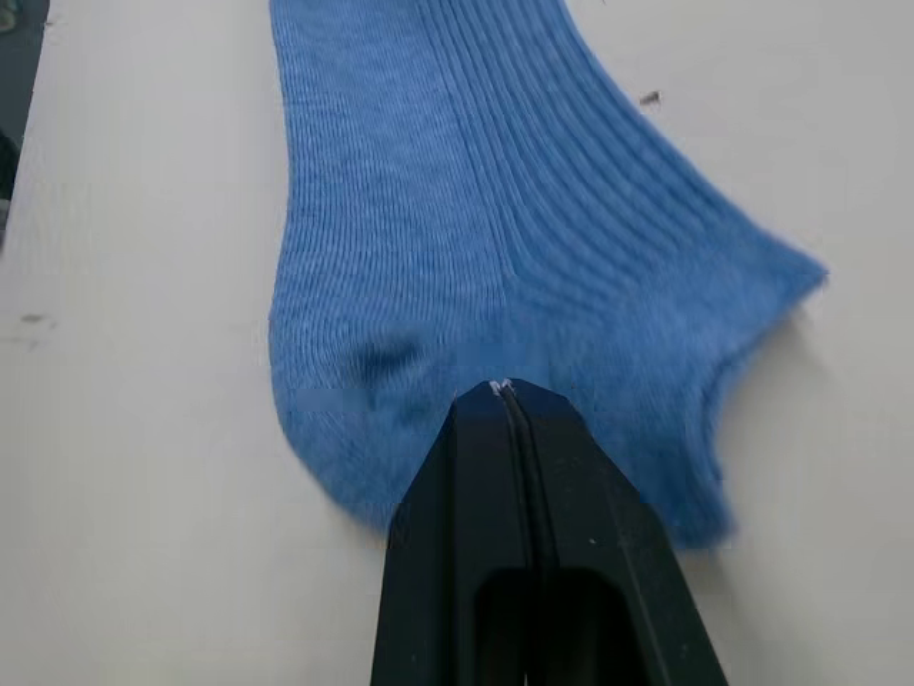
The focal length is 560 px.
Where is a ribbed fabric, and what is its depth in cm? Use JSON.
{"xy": [496, 222], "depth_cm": 12.0}
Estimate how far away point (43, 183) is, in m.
0.145
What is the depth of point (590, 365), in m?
0.097
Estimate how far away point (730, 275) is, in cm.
10.0
